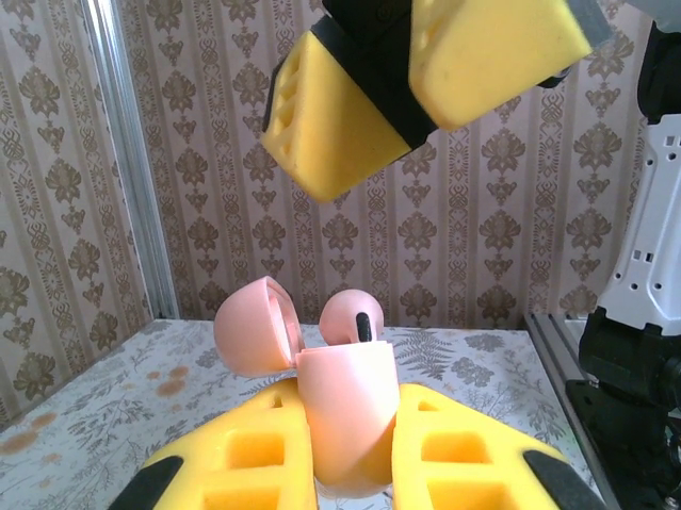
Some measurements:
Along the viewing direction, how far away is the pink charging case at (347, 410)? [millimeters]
Looks like 74 millimeters.
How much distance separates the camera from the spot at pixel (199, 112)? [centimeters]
Roughly 75.7 centimeters.
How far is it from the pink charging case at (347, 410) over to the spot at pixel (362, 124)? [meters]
About 0.104 meters apart.
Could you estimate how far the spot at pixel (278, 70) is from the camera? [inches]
Somewhere near 6.1 inches.
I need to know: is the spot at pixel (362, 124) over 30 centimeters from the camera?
no
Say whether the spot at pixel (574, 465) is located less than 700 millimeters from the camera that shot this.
yes
